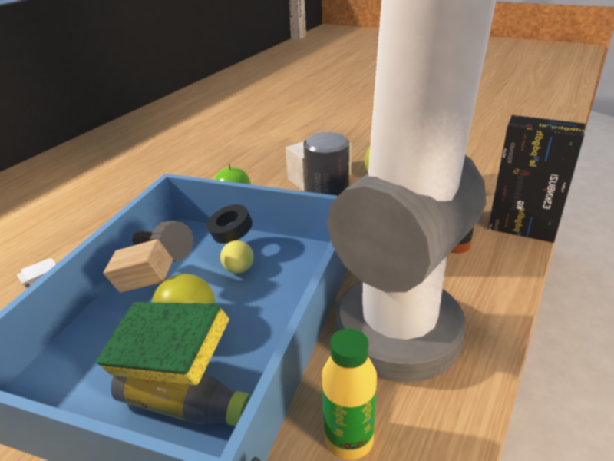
* **the box near (535, 176) depth estimate:** 66.0 centimeters
* **depth at the ball near (236, 257):** 64.0 centimeters
* **distance camera to the plug near (35, 271):** 67.7 centimeters
* **nearer of the point at (611, 182) and the bottle near (349, 396):** the bottle near (349, 396)
* **farther item, the point at (339, 442) vs the point at (189, 286):** the point at (189, 286)
